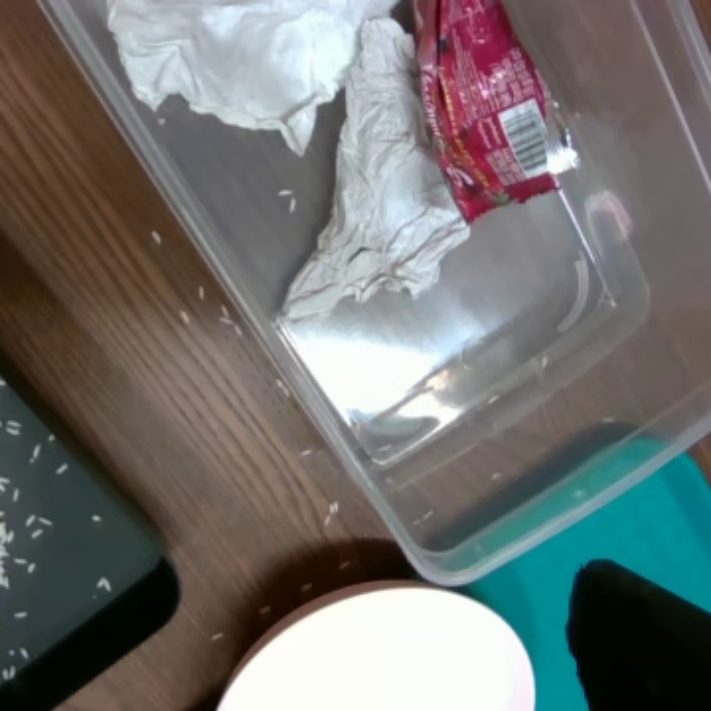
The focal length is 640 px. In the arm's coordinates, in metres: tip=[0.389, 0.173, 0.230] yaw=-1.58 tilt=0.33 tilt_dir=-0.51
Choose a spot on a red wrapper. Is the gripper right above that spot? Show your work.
Red wrapper: at (486, 97)
Where the gripper would land: (191, 345)
Offset right in the image: about 0.128 m
Offset up in the image: about 0.114 m
Image right, in the arm's axes = (cos(yaw), sin(yaw)) = (cos(-1.58), sin(-1.58)) = (-0.009, -1.000)
Image up, in the arm's axes = (-sin(yaw), cos(yaw)) = (1.000, -0.009)
Move = offset right * image right + offset up * image up = 0.128 * (-0.009, -1.000) + 0.114 * (1.000, -0.009) = (0.113, -0.129) m
Goal = tip + move = (0.389, 0.173) + (0.113, -0.129) = (0.502, 0.044) m
Length of the move = sqrt(0.113^2 + (-0.129)^2) = 0.171 m
Lined up (within 0.02 m)? 0.171 >= 0.02, so no
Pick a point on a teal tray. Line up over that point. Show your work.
Teal tray: at (662, 532)
Where the gripper would land: (191, 345)
Offset right in the image: about 0.278 m
Offset up in the image: about -0.116 m
Image right, in the arm's axes = (cos(yaw), sin(yaw)) = (cos(-1.58), sin(-1.58)) = (-0.009, -1.000)
Image up, in the arm's axes = (-sin(yaw), cos(yaw)) = (1.000, -0.009)
Move = offset right * image right + offset up * image up = 0.278 * (-0.009, -1.000) + (-0.116) * (1.000, -0.009) = (-0.119, -0.277) m
Goal = tip + move = (0.389, 0.173) + (-0.119, -0.277) = (0.270, -0.104) m
Length of the move = sqrt((-0.119)^2 + (-0.277)^2) = 0.301 m
Lined up already (within 0.02 m)? 0.301 >= 0.02, so no
